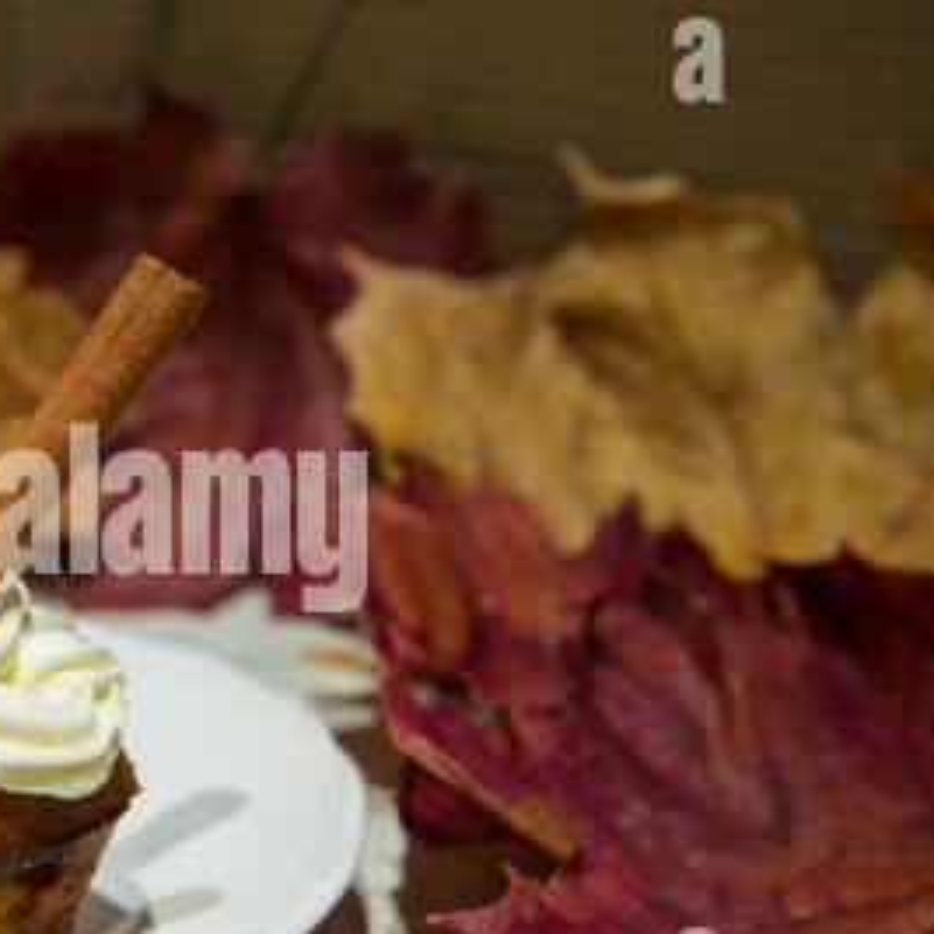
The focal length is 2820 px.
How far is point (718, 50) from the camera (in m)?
0.542
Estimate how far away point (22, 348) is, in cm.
55.2
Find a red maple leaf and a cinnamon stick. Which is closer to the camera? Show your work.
Red maple leaf: at (246, 278), depth ≈ 56.6 cm
Cinnamon stick: at (68, 404), depth ≈ 38.8 cm
Comparison: 38.8 < 56.6
Answer: cinnamon stick
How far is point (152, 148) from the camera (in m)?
0.565
